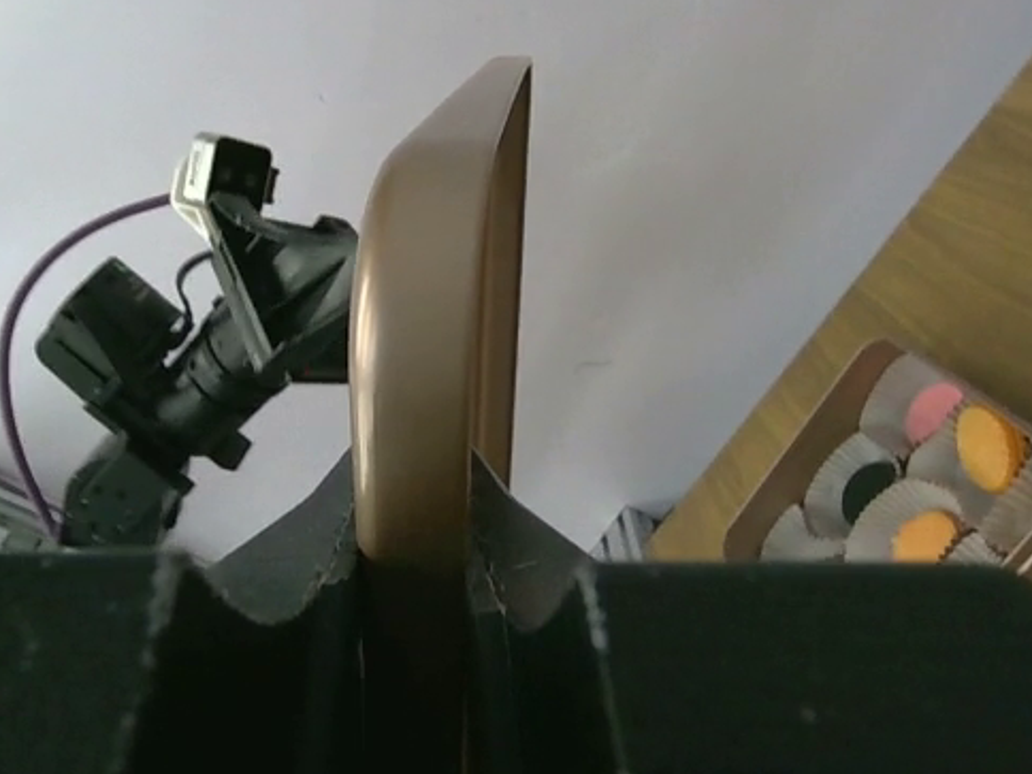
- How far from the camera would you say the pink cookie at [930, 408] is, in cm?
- ~49.2 cm
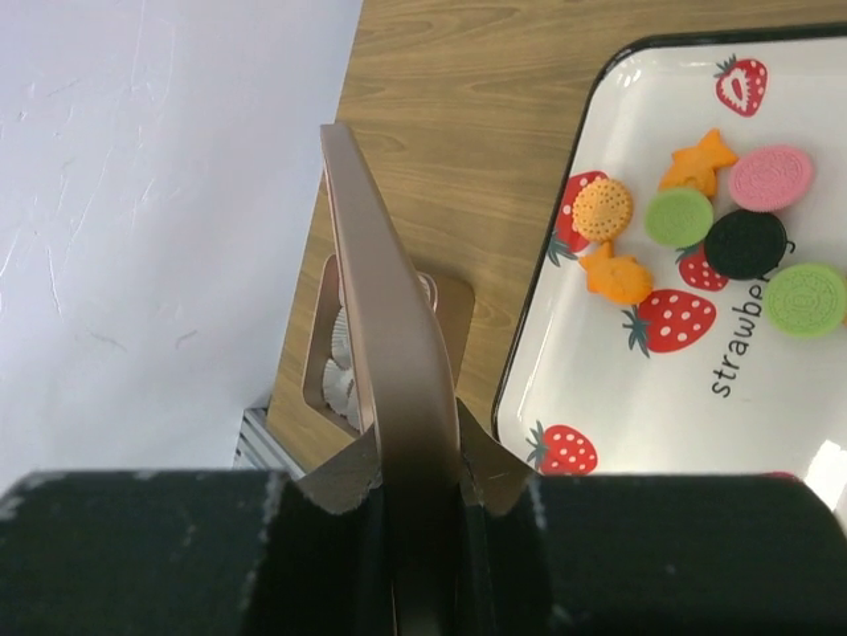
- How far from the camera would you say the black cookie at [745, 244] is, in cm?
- ~32.4 cm
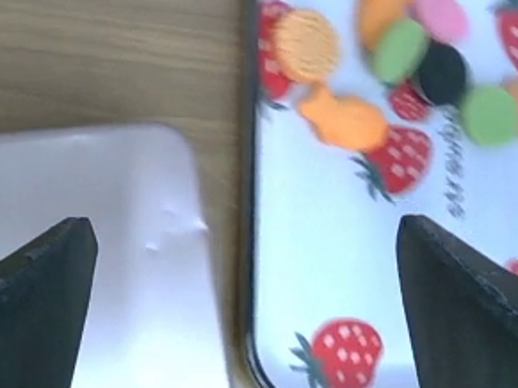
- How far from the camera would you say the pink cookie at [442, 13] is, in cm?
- ~49.2 cm
